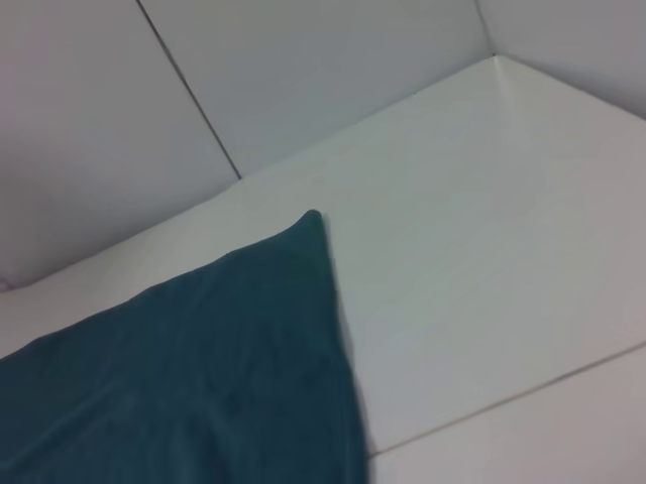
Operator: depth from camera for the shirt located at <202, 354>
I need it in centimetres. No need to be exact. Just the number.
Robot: 52
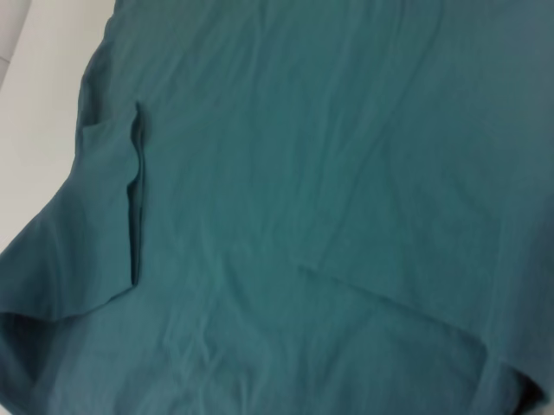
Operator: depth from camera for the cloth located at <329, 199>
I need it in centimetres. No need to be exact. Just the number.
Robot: 30
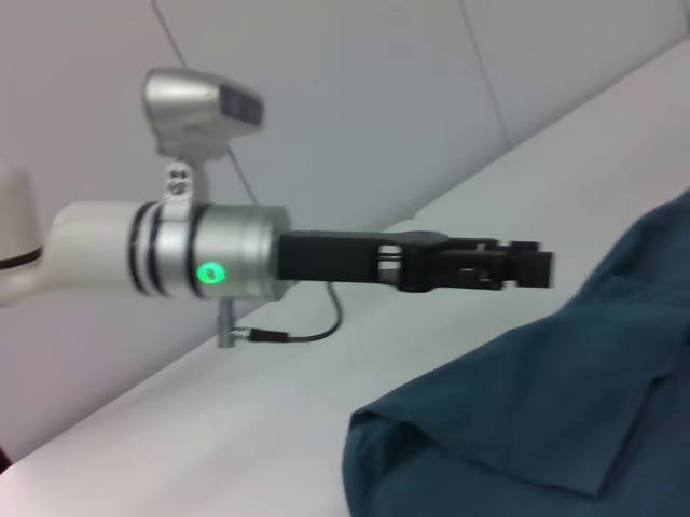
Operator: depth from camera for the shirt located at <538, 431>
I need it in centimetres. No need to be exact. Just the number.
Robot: 41
